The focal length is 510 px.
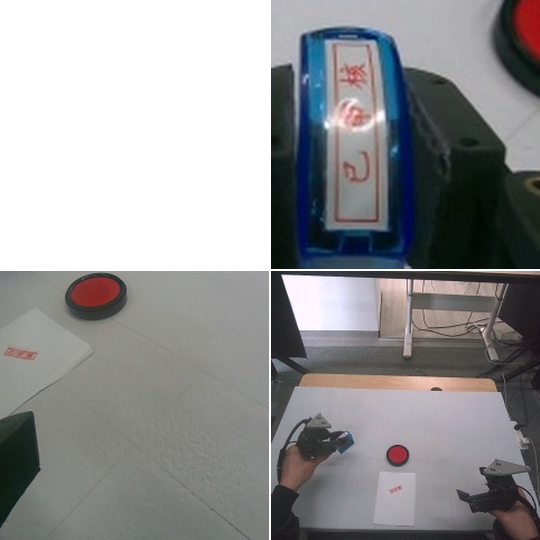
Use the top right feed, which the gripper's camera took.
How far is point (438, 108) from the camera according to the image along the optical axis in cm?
9.9

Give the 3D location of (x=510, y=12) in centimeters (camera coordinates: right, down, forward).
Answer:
(4.5, -5.3, 23.8)

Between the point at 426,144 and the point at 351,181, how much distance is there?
0.59 inches

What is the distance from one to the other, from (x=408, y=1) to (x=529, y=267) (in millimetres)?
192

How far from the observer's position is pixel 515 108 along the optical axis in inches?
8.94

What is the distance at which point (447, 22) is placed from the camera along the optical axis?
245 millimetres

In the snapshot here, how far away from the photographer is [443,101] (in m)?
0.102

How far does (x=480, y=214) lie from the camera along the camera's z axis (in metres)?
0.089

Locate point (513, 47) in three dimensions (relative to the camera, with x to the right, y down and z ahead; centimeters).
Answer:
(4.4, -3.6, 22.9)

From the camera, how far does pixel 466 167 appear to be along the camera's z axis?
0.086m

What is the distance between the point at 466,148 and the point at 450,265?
2.2 centimetres

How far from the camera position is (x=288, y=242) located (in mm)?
86

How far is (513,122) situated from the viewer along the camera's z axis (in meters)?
0.223

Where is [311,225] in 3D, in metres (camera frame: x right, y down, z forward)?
(-0.017, 0.016, 0.089)

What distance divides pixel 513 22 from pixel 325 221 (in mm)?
171

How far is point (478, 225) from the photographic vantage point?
90 mm
